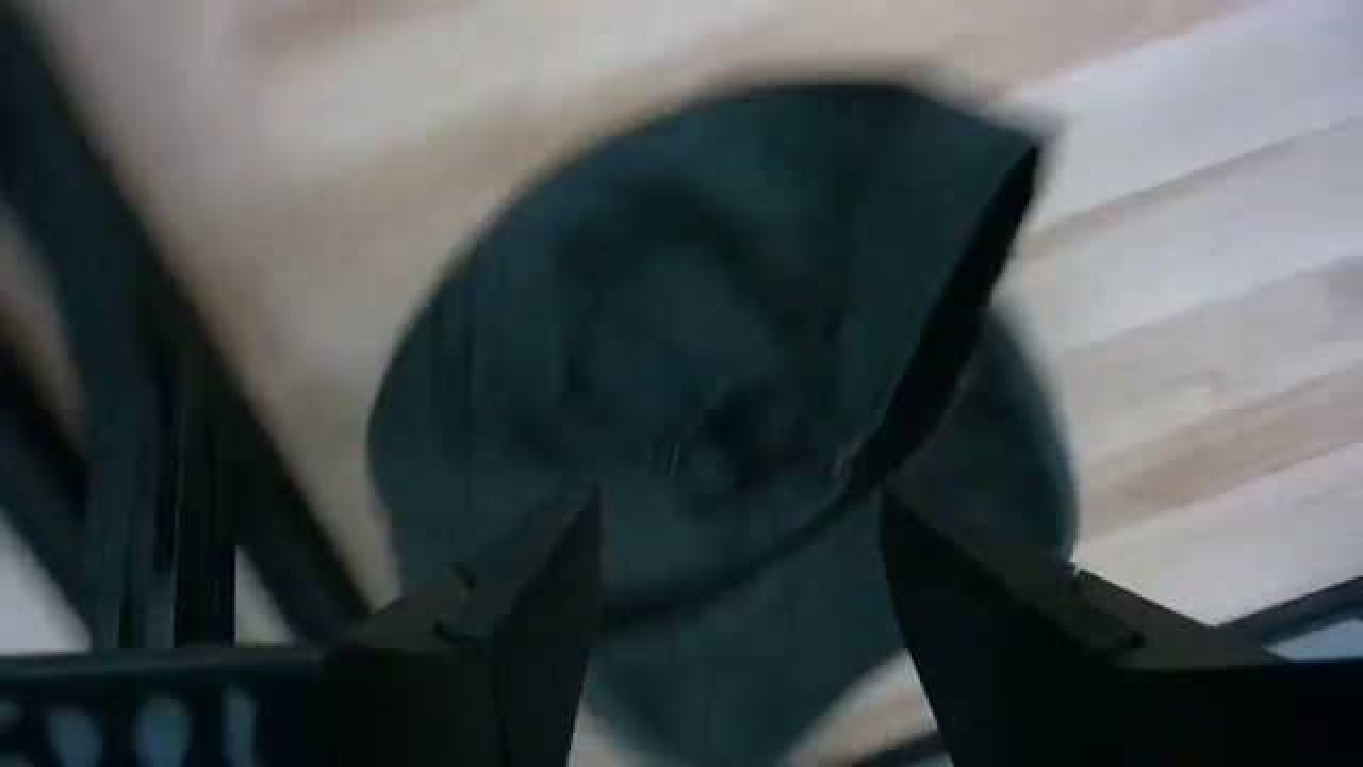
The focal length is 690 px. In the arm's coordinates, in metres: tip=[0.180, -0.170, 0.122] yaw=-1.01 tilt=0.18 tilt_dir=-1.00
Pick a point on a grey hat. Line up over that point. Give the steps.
Grey hat: at (703, 405)
Spot straight below the gripper: (655, 328)
Gap right in the picture ≈ 0.015 m
Gap up in the picture ≈ -0.026 m
Picture right, in the arm's axes = (cos(yaw), sin(yaw)) = (cos(-1.01), sin(-1.01)) = (0.532, -0.847)
Picture up, in the arm's axes = (-sin(yaw), cos(yaw)) = (0.847, 0.532)
Move = gap right × picture right + gap up × picture up = 0.015 × (0.532, -0.847) + (-0.026) × (0.847, 0.532) = (-0.014, -0.027) m
Target = tip + move = (0.180, -0.170) + (-0.014, -0.027) = (0.166, -0.197) m
Distance to move = √((-0.014)² + (-0.027)²) = 0.030 m
Lined up already (within 0.02 m)? 0.030 ≥ 0.02, so no
